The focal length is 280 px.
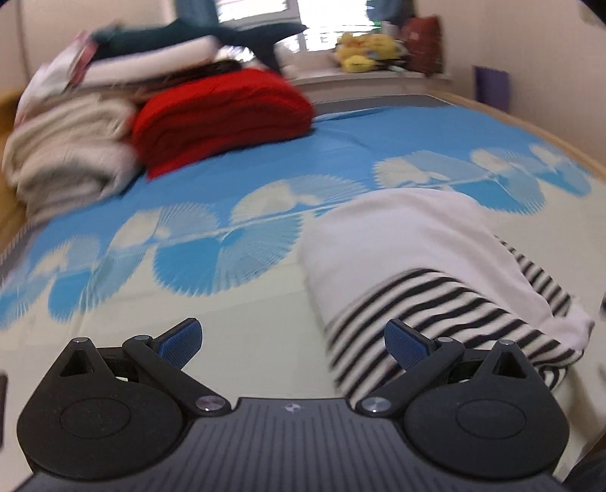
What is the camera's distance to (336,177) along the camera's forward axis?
1.965 ft

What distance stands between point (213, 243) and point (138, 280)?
0.498ft

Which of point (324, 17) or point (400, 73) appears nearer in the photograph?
point (400, 73)

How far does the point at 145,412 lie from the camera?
1.99 inches

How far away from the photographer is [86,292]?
438mm

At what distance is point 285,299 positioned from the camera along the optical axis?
36.1 cm

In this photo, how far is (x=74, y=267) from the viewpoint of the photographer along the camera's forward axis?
1.675ft

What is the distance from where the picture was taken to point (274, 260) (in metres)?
0.42

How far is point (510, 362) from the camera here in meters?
0.07

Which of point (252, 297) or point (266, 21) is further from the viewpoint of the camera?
point (266, 21)

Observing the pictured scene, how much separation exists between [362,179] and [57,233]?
93.8 cm

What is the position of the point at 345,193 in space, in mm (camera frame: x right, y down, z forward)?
(95, -117, 540)

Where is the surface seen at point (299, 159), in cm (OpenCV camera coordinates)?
(0.6, -24.3, 71.0)

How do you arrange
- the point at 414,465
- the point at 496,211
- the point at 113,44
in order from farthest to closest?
1. the point at 113,44
2. the point at 496,211
3. the point at 414,465

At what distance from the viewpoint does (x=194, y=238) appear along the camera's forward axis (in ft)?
1.67

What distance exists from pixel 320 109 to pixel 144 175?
2.471 feet

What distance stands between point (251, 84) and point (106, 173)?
1.763ft

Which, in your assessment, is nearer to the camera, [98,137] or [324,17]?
[98,137]

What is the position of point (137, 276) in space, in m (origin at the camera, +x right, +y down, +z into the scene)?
(-0.285, 0.042, 0.448)

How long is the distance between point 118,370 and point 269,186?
0.57m

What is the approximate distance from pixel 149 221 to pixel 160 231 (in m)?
0.07

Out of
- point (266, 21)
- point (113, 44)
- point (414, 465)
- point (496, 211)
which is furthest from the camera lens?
point (266, 21)

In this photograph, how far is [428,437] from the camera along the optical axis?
0.147 feet
